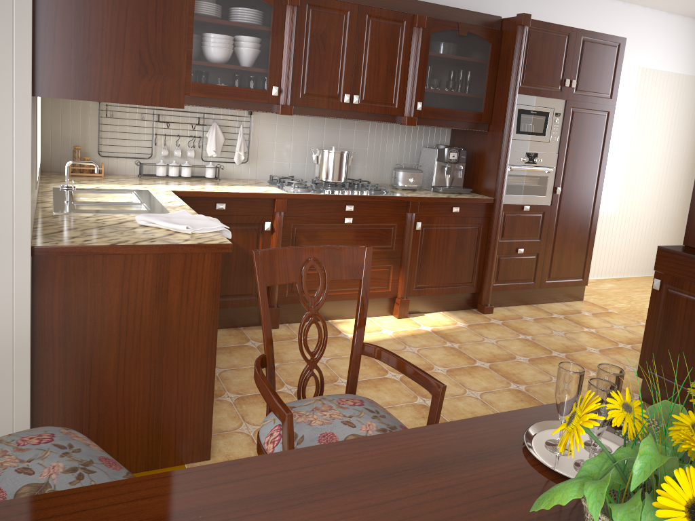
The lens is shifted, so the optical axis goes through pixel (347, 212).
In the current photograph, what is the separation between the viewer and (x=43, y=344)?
6.13ft

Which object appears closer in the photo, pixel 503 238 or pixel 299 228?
pixel 299 228

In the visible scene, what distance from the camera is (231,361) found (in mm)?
3040

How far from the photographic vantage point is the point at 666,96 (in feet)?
18.2

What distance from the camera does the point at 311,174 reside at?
4.15m

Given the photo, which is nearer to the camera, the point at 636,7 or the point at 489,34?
the point at 489,34

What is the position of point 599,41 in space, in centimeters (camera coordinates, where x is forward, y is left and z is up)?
(432, -181, 123)

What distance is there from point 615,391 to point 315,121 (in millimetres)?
3347

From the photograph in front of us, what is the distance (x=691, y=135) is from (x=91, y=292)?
19.0 ft

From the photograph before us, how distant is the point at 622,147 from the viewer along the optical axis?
5.43 m

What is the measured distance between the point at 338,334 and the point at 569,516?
2.76 metres

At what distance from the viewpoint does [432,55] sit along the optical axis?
12.7 feet

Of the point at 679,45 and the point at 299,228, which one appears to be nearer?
the point at 299,228

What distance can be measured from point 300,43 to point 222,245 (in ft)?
5.87

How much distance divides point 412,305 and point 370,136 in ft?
4.03

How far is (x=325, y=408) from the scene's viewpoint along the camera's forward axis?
1.40 metres

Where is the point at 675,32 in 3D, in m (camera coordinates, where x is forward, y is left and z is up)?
(5.46, -2.99, 1.64)

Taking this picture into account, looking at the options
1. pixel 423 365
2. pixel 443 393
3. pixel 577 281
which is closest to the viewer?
pixel 443 393

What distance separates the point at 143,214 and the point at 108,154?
5.01 ft

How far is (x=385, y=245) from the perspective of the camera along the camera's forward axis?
12.6 feet

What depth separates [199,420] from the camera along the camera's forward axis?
7.02ft

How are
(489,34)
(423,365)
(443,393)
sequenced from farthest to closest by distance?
(489,34), (423,365), (443,393)

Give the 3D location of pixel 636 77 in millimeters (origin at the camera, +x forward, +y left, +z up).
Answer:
(5344, -2572, 1202)
